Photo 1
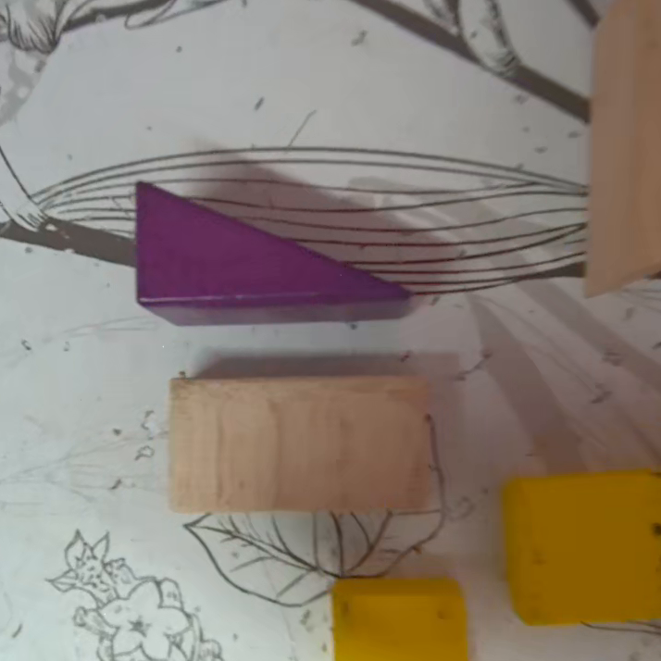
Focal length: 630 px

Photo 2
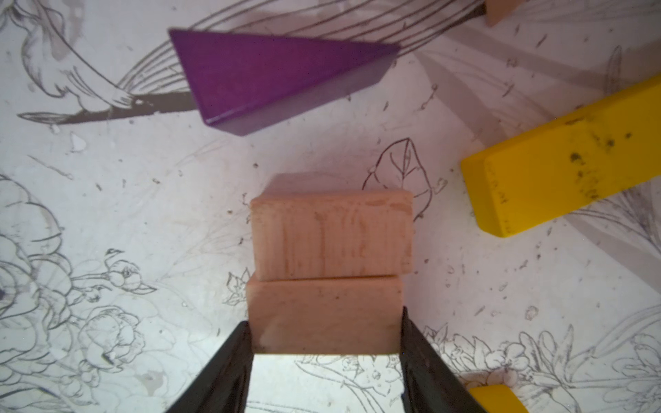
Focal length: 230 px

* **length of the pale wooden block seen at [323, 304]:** 5.9 cm
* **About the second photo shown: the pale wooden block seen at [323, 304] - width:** 2.8 cm
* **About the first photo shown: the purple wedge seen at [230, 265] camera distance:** 13.2 cm
